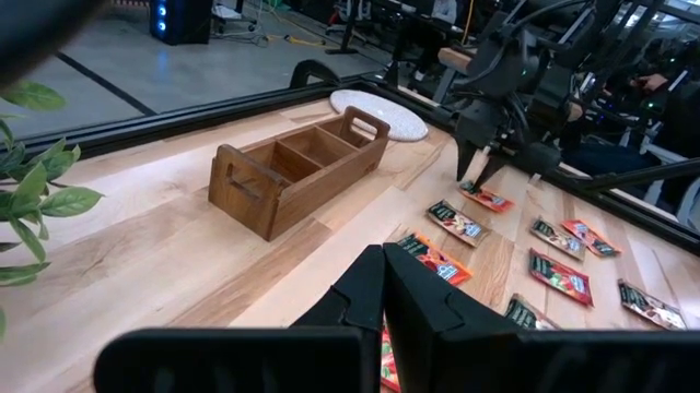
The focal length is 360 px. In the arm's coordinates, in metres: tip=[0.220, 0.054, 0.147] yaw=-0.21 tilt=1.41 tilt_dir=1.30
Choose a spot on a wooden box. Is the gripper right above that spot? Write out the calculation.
Wooden box: pixel (295, 187)
Going straight down, the gripper lands: below the picture
Offset right in the picture ≈ -0.031 m
Offset up in the picture ≈ 0.195 m
Picture right, in the arm's axes = (cos(yaw), sin(yaw)) = (cos(-0.21), sin(-0.21)) = (0.978, -0.208)
Picture up, in the arm's axes = (-sin(yaw), cos(yaw)) = (0.208, 0.978)
Move = offset right × picture right + offset up × picture up = -0.031 × (0.978, -0.208) + 0.195 × (0.208, 0.978) = (0.010, 0.197) m
Goal = tip + move = (0.220, 0.054) + (0.010, 0.197) = (0.230, 0.251) m
Distance to move = √(0.010² + 0.197²) = 0.197 m
Lined up (within 0.02 m)? 0.197 ≥ 0.02, so no
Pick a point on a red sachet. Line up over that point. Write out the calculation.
Red sachet: pixel (550, 272)
Going straight down, the gripper lands: below the picture
Offset right in the picture ≈ 0.286 m
Offset up in the picture ≈ 0.237 m
Picture right, in the arm's axes = (cos(yaw), sin(yaw)) = (cos(-0.21), sin(-0.21)) = (0.978, -0.208)
Picture up, in the arm's axes = (-sin(yaw), cos(yaw)) = (0.208, 0.978)
Move = offset right × picture right + offset up × picture up = 0.286 × (0.978, -0.208) + 0.237 × (0.208, 0.978) = (0.329, 0.172) m
Goal = tip + move = (0.220, 0.054) + (0.329, 0.172) = (0.549, 0.226) m
Distance to move = √(0.329² + 0.172²) = 0.371 m
Lined up to begin with (within 0.02 m)? 0.371 ≥ 0.02, so no
